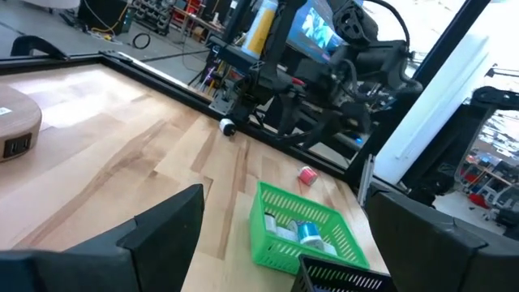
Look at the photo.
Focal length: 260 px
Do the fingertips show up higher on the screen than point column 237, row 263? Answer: Yes.
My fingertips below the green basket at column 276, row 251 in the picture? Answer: No.
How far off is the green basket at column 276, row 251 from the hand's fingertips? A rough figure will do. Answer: 21 cm.
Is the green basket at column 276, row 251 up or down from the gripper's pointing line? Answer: Down.
